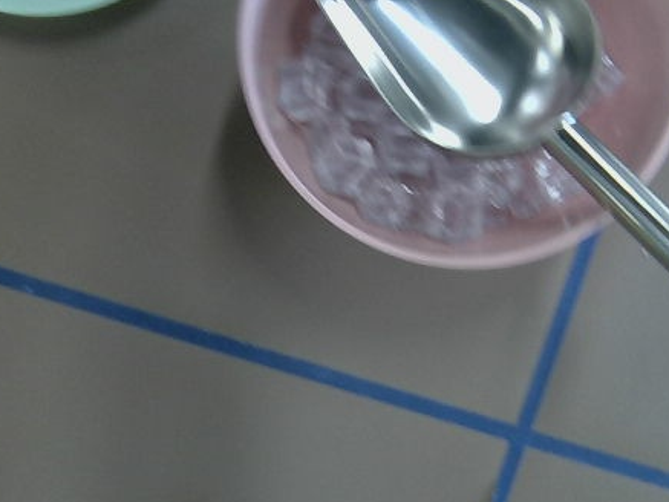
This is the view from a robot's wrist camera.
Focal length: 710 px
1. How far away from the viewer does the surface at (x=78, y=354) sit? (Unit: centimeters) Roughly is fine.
38
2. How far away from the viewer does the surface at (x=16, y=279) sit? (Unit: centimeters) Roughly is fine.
38
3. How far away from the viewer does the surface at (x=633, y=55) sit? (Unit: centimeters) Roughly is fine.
34
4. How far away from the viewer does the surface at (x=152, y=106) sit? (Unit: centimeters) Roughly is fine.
38
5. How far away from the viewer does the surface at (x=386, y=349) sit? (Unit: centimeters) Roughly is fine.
39
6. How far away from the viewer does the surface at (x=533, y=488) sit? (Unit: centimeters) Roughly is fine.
39
